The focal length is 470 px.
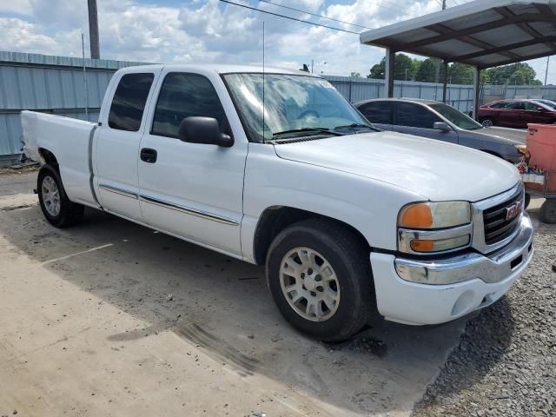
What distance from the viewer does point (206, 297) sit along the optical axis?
13.6 ft

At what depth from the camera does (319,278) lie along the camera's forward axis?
3270 mm

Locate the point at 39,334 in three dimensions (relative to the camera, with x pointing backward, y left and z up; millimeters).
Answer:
(-3492, 1759, -932)

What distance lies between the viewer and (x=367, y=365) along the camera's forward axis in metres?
3.17

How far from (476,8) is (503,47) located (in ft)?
16.2

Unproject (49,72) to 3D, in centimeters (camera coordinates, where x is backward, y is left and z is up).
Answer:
(-1159, 560, 333)

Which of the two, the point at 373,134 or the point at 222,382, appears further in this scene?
the point at 373,134

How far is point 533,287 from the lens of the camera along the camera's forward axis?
14.0 feet

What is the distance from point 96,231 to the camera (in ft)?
19.7

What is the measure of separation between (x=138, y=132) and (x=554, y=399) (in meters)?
3.89

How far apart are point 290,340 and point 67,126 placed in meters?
3.76

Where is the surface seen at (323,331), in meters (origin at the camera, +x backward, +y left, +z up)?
(-3.28, -0.32, -0.85)

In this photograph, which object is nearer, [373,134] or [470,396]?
[470,396]

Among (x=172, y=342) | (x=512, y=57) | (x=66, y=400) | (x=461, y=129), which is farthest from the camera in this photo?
(x=512, y=57)

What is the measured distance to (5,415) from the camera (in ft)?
8.71

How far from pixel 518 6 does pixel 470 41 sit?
3.27 metres

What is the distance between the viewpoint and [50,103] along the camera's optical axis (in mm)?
11742

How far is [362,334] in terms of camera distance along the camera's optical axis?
139 inches

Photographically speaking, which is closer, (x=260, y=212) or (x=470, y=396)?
(x=470, y=396)

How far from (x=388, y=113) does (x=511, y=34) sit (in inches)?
246

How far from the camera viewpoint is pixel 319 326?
330 cm

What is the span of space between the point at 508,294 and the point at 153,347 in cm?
302

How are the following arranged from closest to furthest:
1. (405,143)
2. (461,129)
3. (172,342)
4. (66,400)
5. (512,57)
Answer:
1. (66,400)
2. (172,342)
3. (405,143)
4. (461,129)
5. (512,57)
